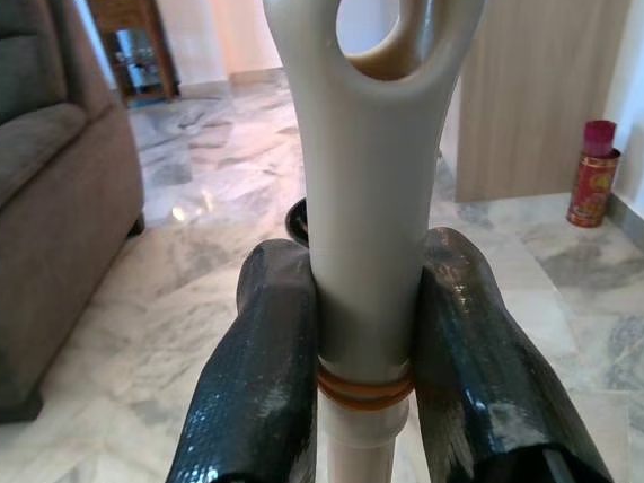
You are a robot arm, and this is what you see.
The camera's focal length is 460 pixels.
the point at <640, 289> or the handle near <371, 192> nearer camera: The handle near <371, 192>
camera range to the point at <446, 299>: 7.4 cm
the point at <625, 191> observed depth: 133.9 cm
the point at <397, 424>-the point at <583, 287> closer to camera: The point at <397, 424>
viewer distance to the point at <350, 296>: 7.7 cm
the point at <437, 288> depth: 7.8 cm
